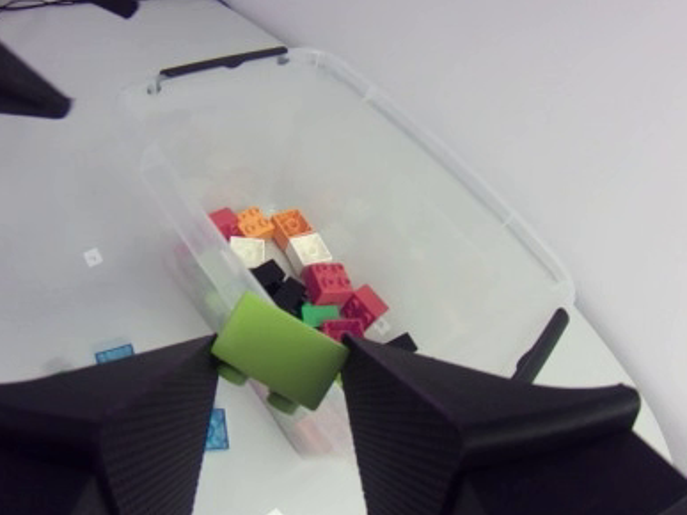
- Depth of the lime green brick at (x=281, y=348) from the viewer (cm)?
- 9.9 cm
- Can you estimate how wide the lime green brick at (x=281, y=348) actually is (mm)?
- 19 mm
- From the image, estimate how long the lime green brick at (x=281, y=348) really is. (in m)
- 0.032 m
